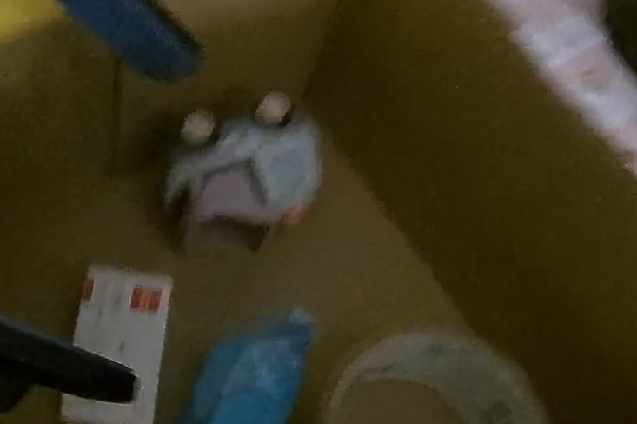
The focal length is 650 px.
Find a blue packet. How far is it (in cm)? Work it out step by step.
Position in the image: (254, 373)
Edges: (205, 363), (297, 397)
Size in the image = sqrt((297 - 205)^2 + (397 - 363)^2) = 98 px
Physical size: about 3.3 cm
Distance = focal length * physical size / size in the image = 650 * 3.3 / 98 = 21.9 cm
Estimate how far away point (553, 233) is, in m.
0.207
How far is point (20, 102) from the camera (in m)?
0.187
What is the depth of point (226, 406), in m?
0.199
